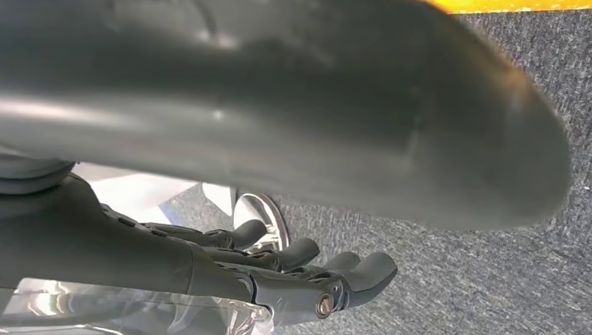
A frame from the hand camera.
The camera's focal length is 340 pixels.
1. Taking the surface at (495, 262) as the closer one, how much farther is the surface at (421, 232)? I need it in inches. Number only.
4.7
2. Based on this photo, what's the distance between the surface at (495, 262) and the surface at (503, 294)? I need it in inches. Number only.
2.4
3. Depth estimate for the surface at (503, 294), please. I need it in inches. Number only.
24.7
